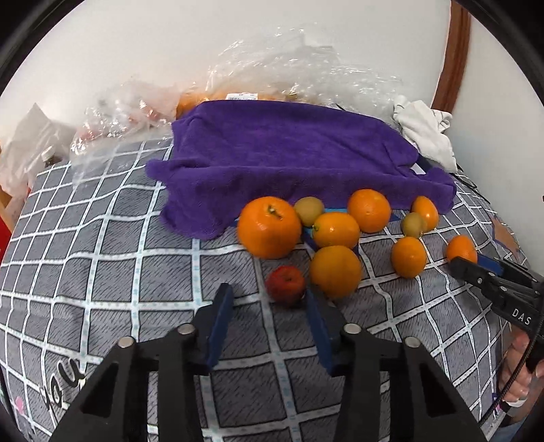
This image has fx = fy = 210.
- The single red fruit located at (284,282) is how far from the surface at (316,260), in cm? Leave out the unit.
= 2.4
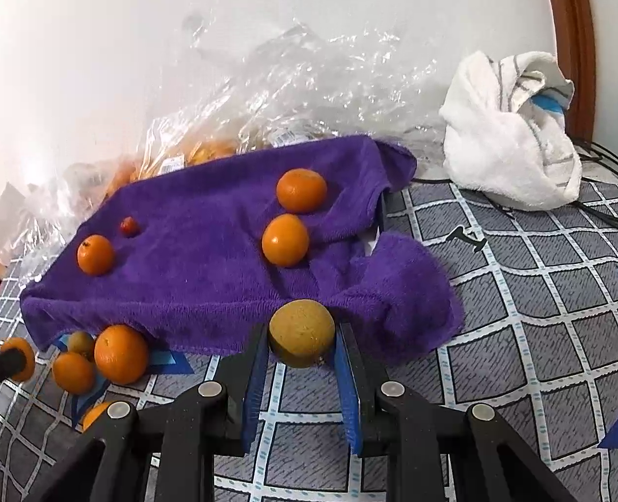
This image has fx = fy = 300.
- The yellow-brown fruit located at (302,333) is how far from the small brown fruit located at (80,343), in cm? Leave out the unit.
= 18.6
